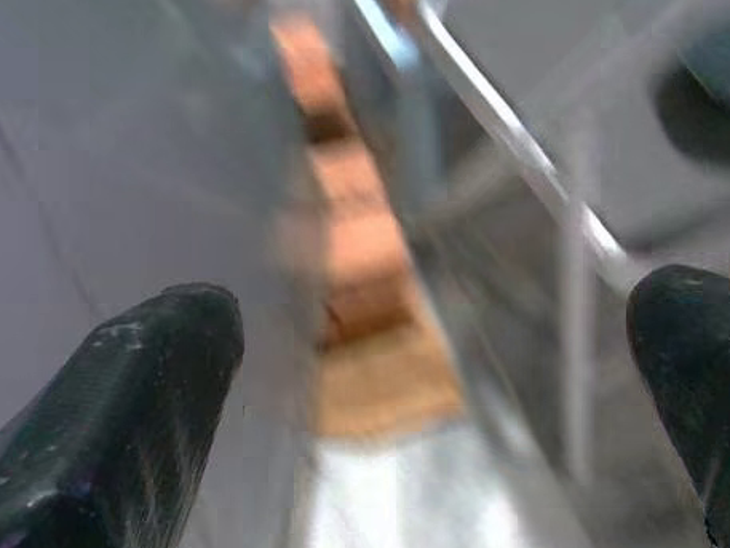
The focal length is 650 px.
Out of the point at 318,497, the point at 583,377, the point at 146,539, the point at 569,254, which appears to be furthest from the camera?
the point at 318,497

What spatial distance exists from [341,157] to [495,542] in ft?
1.624

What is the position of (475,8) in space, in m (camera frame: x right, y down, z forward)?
(0.101, -0.244, 0.594)

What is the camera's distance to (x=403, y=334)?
818mm

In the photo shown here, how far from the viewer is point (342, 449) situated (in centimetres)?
82.5

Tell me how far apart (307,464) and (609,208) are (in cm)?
52.1

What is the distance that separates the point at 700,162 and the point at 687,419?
1.506 feet

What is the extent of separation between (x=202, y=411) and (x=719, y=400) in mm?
66

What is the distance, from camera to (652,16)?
0.305 m

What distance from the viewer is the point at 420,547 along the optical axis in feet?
2.471

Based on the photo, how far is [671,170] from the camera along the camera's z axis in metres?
0.476

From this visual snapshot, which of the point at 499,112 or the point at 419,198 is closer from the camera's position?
the point at 499,112

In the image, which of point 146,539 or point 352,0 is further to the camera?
point 352,0

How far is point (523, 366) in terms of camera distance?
2.753 ft

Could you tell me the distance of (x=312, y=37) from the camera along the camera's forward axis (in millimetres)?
962

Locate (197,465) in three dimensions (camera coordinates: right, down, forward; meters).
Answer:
(-0.023, 0.026, 0.090)

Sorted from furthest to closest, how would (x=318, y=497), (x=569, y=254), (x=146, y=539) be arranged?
1. (x=318, y=497)
2. (x=569, y=254)
3. (x=146, y=539)

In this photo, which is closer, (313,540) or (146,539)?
(146,539)

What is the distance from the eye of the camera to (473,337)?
0.867 meters

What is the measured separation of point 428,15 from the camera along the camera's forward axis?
60.0 cm

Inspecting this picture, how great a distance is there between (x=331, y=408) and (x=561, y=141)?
493mm

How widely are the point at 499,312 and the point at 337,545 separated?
36.1 cm

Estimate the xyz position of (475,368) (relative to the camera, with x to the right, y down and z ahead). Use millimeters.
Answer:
(145, 124, 848)
